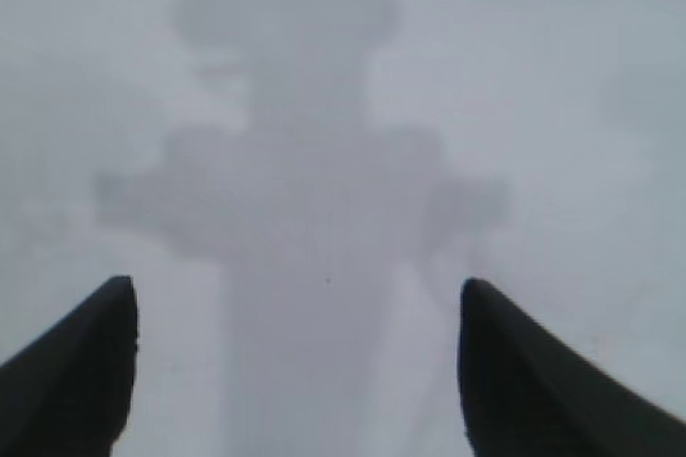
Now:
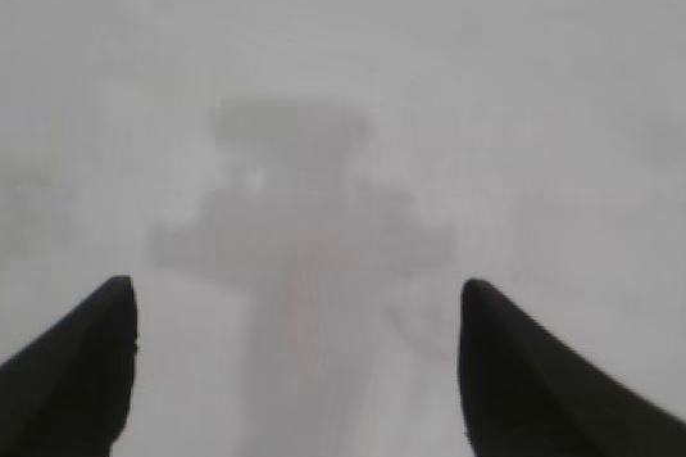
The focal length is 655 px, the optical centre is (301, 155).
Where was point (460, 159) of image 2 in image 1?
[669, 317]
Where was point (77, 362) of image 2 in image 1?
on the gripper
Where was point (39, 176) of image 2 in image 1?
[114, 257]
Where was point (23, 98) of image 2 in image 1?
[106, 151]
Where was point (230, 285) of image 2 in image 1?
[340, 429]
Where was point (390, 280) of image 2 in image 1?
hidden
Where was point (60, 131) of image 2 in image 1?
[150, 203]
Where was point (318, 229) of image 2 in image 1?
hidden
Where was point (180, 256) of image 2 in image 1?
[282, 384]
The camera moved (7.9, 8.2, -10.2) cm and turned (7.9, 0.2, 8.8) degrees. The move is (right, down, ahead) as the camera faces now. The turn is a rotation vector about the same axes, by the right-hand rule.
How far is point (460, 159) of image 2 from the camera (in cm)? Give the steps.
Same point in image 1: (669, 317)
Lens distortion: small
Corrected for the turn = (669, 317) rotated by (-7.9, -0.2, -8.8) degrees = (708, 354)
Disparity in x = 708 - 460 = 248 px
Pixels from centre = 708 - 301 = 407 px
Depth = (focal length * move right - pixels from centre * move ahead) / disparity = (655 * 7.9 - 407 * (-10.2)) / 248 = (5174.5 - (-4151.4)) / 248 = 9325.9 / 248 = 37.6 cm
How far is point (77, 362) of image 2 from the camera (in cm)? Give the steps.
Same point in image 1: it moves with the camera, so can't triangulate
Estimated depth ~ 9.1 cm
